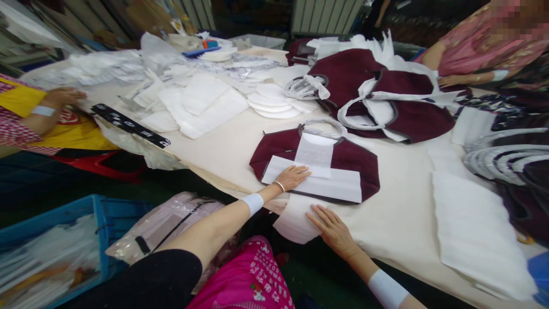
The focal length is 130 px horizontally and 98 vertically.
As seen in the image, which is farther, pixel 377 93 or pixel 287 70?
pixel 287 70

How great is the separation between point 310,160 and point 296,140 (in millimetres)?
137

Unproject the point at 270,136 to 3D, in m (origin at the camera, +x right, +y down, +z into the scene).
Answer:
(-0.023, -0.100, 0.611)

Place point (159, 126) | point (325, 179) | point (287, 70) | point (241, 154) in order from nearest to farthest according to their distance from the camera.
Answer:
1. point (325, 179)
2. point (241, 154)
3. point (159, 126)
4. point (287, 70)

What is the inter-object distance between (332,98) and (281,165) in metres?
0.556

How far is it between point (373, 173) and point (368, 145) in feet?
0.711

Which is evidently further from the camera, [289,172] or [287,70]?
[287,70]

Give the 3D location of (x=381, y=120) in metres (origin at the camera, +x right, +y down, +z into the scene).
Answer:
(0.499, -0.207, 0.629)

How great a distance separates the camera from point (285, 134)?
61.7 cm

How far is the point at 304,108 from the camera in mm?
747

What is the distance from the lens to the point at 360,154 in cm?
54.8

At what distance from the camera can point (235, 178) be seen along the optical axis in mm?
527

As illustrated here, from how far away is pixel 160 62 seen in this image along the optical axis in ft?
3.021

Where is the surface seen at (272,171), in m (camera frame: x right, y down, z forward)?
(-0.009, 0.091, 0.500)

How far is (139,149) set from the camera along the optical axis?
746 mm

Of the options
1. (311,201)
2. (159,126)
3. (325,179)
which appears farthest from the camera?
(159,126)

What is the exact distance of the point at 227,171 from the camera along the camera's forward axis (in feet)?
1.776

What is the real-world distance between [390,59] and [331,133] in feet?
2.230

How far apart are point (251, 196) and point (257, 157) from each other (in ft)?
0.685

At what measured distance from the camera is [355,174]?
495 millimetres

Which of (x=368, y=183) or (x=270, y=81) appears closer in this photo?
(x=368, y=183)

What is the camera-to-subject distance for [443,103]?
66.3cm

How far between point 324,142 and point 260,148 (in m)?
0.283
